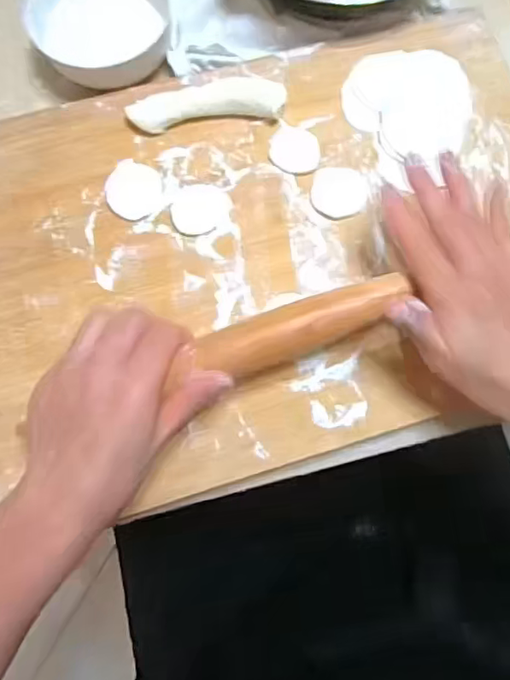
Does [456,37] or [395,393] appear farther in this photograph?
[456,37]

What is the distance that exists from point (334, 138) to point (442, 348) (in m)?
0.20

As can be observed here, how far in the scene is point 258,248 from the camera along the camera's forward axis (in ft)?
1.34

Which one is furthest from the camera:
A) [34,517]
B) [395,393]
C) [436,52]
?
[436,52]

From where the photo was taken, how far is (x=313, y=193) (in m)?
0.41

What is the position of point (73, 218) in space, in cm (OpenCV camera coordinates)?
(-13.5, -9.1, 41.9)

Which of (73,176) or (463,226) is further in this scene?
(73,176)

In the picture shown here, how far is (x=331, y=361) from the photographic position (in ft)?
1.28

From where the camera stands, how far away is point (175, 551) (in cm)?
54.1

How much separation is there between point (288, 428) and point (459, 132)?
0.861 ft

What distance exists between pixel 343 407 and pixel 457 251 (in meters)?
0.13

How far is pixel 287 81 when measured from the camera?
42.6cm

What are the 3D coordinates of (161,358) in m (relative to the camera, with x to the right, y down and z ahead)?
(-0.054, 0.010, 0.332)

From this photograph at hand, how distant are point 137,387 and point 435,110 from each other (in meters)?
0.31

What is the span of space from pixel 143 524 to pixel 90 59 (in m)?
0.44

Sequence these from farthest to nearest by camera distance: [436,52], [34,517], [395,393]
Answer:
1. [436,52]
2. [395,393]
3. [34,517]

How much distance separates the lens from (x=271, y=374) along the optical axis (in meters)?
0.39

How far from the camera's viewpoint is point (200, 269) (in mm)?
407

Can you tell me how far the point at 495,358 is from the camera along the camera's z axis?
31.4cm

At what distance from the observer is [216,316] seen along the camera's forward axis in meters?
0.40

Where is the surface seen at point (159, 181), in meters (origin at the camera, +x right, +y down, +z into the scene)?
(-0.073, -0.121, 0.419)

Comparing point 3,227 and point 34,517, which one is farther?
point 3,227

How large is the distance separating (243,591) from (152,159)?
1.178 ft
